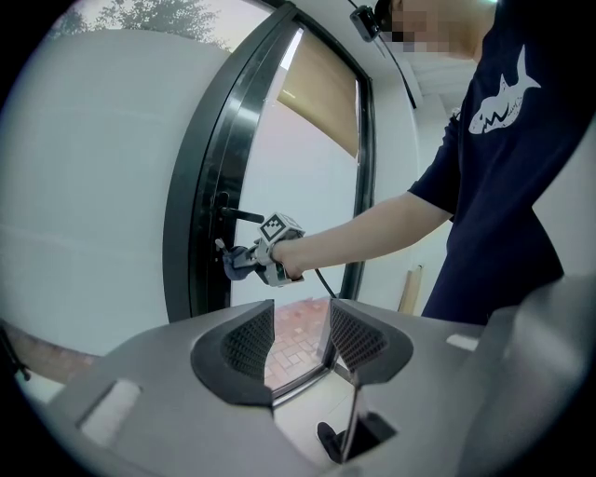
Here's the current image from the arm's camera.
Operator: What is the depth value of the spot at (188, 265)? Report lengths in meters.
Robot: Approximately 0.300m.
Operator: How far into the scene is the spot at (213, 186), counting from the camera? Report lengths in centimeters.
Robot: 32.6cm or so.
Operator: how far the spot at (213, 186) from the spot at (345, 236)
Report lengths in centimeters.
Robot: My estimate is 34.7cm.
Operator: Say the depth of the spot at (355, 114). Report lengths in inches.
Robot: I'd estimate 28.7in.
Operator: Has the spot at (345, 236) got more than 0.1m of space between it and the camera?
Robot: yes
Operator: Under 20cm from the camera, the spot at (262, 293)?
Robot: no
